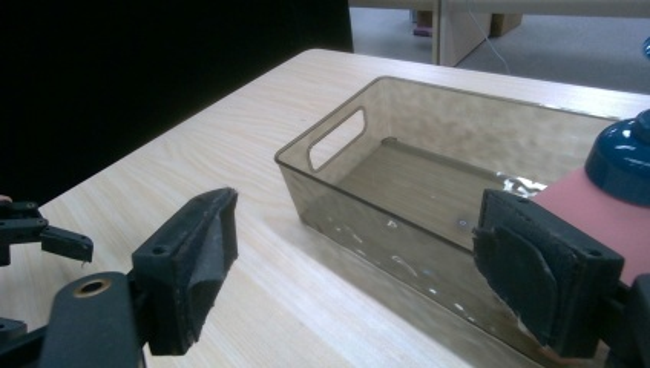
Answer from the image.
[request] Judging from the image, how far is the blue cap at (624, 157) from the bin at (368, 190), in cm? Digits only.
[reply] 21.7
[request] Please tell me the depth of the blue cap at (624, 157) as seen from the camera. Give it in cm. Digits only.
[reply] 12.7
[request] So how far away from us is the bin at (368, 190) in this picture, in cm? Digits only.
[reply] 33.2
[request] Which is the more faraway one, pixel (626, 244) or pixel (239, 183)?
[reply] pixel (239, 183)
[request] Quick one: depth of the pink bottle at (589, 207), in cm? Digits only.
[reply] 14.1
